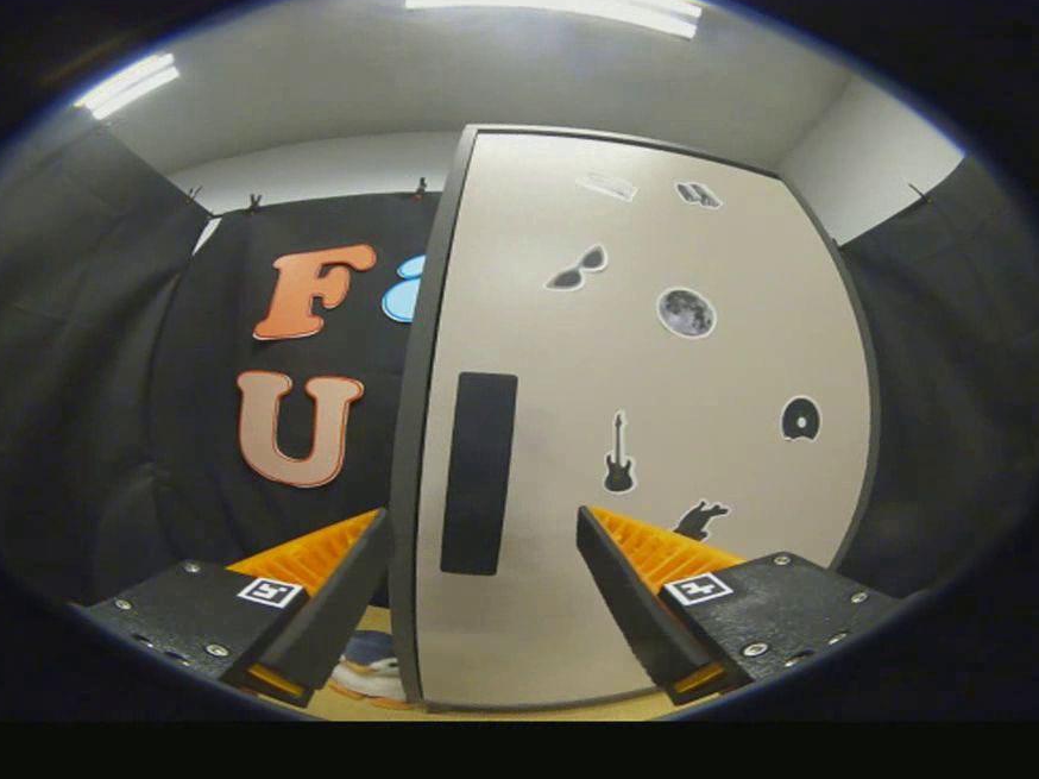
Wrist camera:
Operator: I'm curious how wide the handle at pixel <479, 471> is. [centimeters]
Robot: 3.8 cm
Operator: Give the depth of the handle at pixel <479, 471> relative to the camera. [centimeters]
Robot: 23.0 cm
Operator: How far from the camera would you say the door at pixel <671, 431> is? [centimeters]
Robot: 23.0 cm
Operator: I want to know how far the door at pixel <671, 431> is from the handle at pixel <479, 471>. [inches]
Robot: 5.2 in
